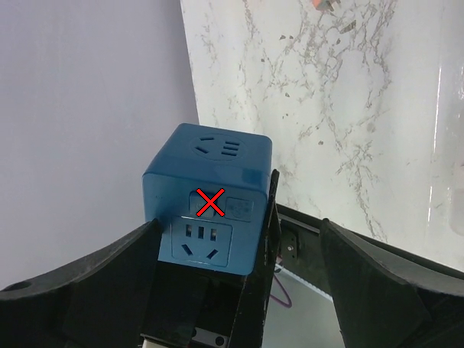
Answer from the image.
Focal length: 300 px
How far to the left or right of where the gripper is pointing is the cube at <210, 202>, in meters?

Left: 0.013m

